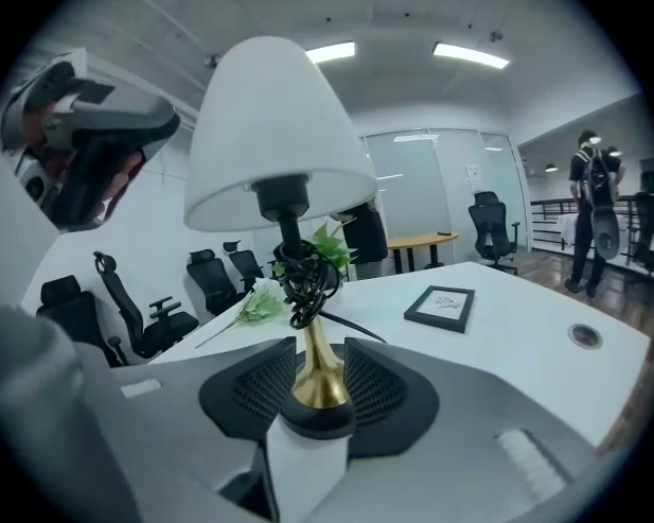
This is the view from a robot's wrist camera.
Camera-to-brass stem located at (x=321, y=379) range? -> 0.136 m.
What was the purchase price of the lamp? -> The photo cannot show that.
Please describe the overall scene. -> A lamp with a white shade and a gold-coloured base stands in front of the camera, with a dark cord wound around it. Behind it is a white table holding a framed picture and some greenery, with black office chairs along the wall. People are visible in the background of the brightly lit room.
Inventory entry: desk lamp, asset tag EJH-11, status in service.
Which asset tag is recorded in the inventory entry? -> EJH-11
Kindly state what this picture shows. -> The picture shows a wide-angle view of a table lamp held close to the camera in an office-like room with a white table and black chairs.
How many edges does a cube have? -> A cube has twelve edges.
